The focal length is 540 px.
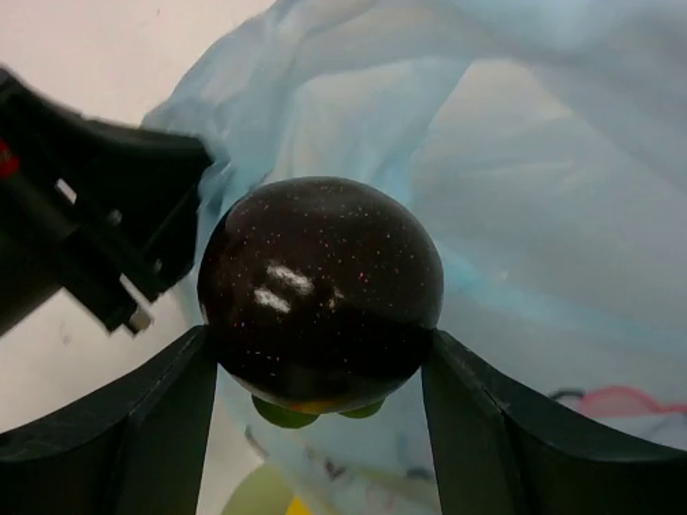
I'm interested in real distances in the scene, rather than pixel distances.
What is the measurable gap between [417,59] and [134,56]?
230 mm

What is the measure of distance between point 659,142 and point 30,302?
31.4 centimetres

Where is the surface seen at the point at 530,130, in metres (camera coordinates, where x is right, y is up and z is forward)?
(0.108, 0.074, 0.317)

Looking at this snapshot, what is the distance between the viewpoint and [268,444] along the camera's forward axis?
1.031 ft

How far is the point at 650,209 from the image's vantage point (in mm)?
292

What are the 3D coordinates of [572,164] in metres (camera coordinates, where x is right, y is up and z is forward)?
(0.128, 0.052, 0.307)

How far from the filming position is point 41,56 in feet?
1.501

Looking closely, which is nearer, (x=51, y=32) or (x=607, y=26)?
(x=607, y=26)

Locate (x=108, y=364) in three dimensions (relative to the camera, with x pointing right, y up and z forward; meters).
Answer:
(-0.168, -0.076, 0.375)

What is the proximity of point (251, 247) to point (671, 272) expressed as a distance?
247 millimetres

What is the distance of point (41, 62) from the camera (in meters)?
0.456

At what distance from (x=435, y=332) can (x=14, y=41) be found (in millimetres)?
512

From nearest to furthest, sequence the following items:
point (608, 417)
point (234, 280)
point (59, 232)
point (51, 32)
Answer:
point (234, 280) < point (59, 232) < point (608, 417) < point (51, 32)

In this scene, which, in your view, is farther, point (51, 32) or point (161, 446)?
point (51, 32)

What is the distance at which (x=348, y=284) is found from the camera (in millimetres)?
122

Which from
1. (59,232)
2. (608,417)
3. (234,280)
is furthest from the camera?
(608,417)

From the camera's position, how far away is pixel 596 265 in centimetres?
29.2

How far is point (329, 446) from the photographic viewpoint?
296mm

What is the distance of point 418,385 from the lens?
0.294m

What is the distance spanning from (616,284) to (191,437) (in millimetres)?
248

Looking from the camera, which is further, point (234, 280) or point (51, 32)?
point (51, 32)

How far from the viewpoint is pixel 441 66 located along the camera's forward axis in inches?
13.41

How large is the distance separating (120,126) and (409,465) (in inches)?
8.53
